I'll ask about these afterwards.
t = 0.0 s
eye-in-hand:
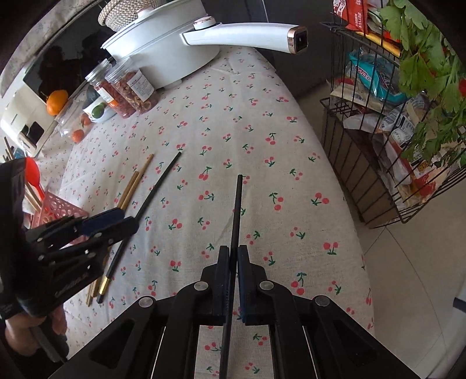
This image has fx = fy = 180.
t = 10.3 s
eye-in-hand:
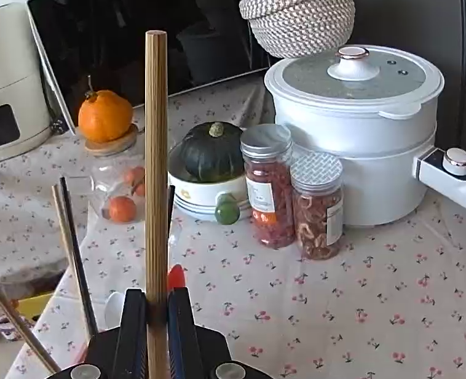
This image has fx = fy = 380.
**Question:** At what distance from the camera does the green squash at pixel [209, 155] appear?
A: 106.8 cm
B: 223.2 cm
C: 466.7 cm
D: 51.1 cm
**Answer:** D

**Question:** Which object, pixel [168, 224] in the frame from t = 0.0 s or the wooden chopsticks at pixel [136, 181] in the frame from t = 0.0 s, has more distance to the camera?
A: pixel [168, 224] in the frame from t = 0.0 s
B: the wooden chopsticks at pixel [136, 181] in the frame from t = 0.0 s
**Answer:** B

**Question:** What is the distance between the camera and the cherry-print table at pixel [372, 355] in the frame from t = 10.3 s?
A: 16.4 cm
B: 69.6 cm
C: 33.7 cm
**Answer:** C

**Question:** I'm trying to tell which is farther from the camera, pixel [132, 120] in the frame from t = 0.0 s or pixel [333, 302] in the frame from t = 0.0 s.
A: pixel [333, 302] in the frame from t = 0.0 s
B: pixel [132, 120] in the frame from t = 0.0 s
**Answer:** B

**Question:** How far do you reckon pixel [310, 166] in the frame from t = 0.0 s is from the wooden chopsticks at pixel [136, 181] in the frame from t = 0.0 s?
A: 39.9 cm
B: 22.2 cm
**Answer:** B

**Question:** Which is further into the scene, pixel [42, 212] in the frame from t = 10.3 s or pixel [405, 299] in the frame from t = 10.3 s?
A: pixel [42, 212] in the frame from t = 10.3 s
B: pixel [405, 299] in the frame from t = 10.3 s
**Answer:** A

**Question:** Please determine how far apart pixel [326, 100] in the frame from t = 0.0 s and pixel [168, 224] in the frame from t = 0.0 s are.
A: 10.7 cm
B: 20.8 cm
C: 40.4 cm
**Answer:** C

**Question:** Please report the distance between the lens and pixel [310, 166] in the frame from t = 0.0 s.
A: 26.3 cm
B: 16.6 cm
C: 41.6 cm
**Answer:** B

